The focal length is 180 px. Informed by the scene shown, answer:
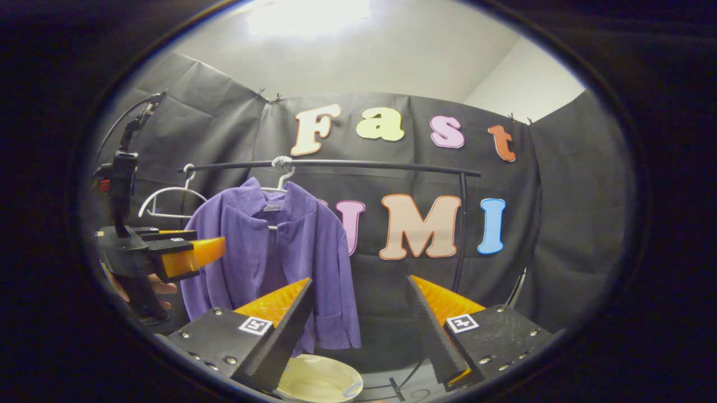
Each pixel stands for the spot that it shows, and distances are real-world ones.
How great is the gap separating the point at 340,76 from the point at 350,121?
50.7 cm

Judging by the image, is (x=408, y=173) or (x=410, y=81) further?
(x=410, y=81)

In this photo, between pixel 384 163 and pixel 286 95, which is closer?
pixel 384 163

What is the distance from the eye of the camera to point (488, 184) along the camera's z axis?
70.7 centimetres

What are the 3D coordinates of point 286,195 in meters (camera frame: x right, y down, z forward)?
(-0.167, -0.026, 0.390)

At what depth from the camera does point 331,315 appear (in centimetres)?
40.9

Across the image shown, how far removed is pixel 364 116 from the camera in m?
0.824

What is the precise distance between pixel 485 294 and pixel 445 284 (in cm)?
29.5

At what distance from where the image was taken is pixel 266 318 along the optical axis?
7.2 cm

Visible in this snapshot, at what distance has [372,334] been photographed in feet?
2.170

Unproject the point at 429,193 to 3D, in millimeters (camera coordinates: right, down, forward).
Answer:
(301, -57, 723)

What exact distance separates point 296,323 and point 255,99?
127.6 cm

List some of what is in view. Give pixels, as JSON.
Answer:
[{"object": "hamper", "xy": [319, 378]}]

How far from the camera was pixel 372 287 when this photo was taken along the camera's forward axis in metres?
0.696

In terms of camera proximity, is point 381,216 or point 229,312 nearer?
point 229,312

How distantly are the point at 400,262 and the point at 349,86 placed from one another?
1.189 m

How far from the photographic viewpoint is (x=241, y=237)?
0.292 m

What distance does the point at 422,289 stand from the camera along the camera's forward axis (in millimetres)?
119
